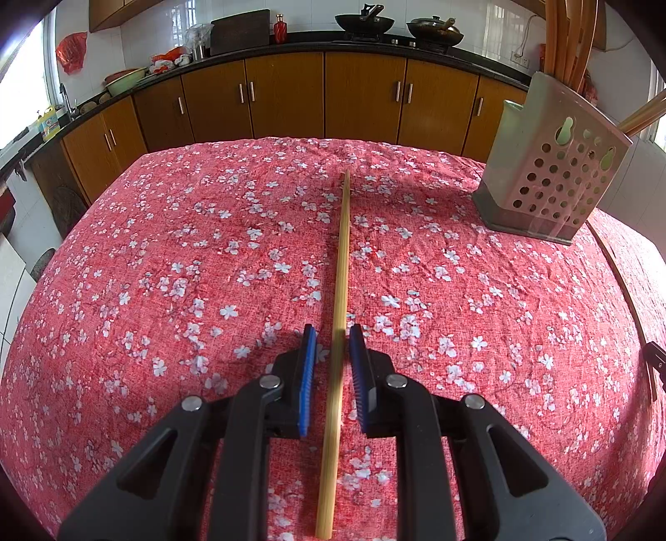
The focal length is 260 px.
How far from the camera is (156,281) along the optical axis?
0.15 m

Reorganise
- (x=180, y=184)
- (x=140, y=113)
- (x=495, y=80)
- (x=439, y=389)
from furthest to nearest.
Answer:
1. (x=140, y=113)
2. (x=495, y=80)
3. (x=180, y=184)
4. (x=439, y=389)

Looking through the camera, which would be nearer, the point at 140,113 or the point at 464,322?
the point at 464,322

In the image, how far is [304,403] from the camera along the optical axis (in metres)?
0.07

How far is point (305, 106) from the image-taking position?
1074 millimetres

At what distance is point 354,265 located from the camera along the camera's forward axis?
16.4 centimetres

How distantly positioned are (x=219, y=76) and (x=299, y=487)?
57.67 inches

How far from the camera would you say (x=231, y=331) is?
13.2cm

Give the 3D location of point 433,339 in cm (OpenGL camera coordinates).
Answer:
(5.7, -3.8, -13.1)

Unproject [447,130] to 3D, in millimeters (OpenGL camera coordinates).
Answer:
(610, 748, -1103)

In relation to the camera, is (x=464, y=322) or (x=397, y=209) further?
(x=397, y=209)

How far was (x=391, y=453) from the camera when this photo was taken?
0.09 meters

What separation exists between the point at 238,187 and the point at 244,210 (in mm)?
41

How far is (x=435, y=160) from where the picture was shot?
0.27 m

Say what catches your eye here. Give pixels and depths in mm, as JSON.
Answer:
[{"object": "red flowered tablecloth", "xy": [166, 271], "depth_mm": 158}, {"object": "bamboo chopstick", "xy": [341, 266], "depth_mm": 158}]

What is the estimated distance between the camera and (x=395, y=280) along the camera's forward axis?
0.16 m

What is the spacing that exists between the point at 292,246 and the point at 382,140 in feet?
4.16

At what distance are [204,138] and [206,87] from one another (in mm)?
323
